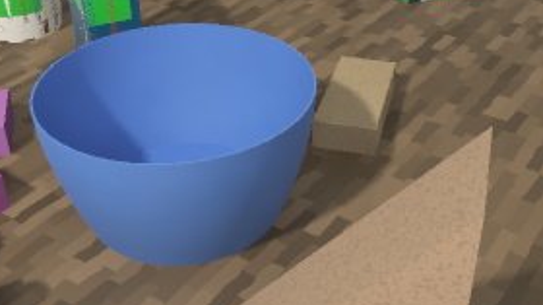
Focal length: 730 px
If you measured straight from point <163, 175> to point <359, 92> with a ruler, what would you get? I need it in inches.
8 in

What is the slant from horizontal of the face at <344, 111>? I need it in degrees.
0 deg

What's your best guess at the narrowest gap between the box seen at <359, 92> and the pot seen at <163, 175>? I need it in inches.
1 in

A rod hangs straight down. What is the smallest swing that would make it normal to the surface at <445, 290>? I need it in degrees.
90 deg

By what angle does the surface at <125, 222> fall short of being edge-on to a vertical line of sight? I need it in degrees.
15 deg

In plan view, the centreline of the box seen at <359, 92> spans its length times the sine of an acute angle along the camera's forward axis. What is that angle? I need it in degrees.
74 deg

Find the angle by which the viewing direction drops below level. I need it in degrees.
35 deg

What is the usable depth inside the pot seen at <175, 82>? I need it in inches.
3 in

